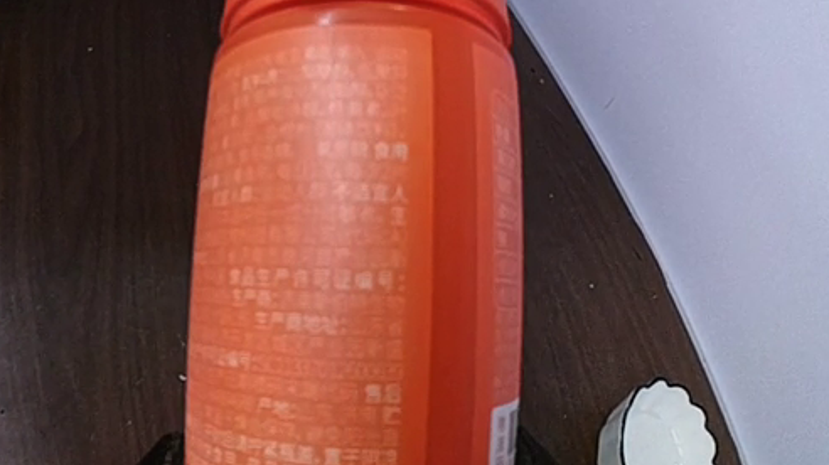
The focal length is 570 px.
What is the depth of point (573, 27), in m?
0.761
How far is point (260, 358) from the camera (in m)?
0.065
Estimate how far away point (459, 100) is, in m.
0.074
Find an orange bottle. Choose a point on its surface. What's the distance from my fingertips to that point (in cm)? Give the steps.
Where the fingertips would meet: at (345, 460), depth ≈ 9.2 cm
Orange bottle: at (356, 314), depth ≈ 6.4 cm
Forward = object depth - fingertip depth = 6.4 - 9.2 = -2.8 cm
Right of the fingertips ≈ 0.1 cm
Down from the fingertips ≈ -3.6 cm
Straight-line distance = sqrt(forward^2 + right^2 + down^2) = sqrt((-2.8)^2 + 0.1^2 + (-3.6)^2) = 4.6 cm
